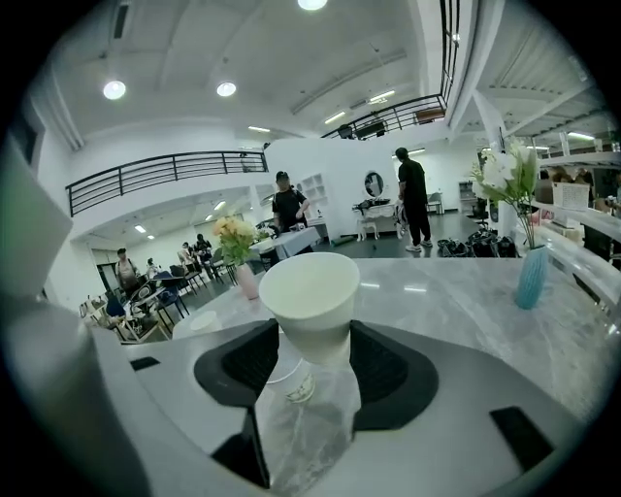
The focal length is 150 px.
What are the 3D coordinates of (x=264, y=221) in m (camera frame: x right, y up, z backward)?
(-1.470, 0.866, -4.158)

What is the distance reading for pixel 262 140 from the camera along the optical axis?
5.515m

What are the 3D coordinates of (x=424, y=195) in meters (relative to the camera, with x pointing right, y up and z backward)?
(1.717, 0.866, -1.889)

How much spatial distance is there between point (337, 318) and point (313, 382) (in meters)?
0.192

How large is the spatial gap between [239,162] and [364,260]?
5.475m

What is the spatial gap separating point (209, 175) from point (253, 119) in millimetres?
3544

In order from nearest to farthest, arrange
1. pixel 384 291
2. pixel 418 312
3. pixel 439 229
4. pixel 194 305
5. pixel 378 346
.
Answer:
pixel 378 346 → pixel 418 312 → pixel 384 291 → pixel 194 305 → pixel 439 229

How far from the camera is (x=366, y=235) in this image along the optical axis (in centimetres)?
355.2

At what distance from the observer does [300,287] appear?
8.5 centimetres

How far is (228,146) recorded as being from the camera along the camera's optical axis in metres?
4.122

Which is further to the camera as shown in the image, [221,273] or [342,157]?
[221,273]

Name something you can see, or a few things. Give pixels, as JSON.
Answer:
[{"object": "white cup", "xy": [311, 290]}]

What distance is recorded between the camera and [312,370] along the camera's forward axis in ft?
0.660

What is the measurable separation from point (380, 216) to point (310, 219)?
1.887 metres

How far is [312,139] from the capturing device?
355.2 centimetres

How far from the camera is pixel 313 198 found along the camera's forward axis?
3.991 meters

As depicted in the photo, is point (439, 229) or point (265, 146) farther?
point (265, 146)

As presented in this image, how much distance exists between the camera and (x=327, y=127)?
676.0 cm
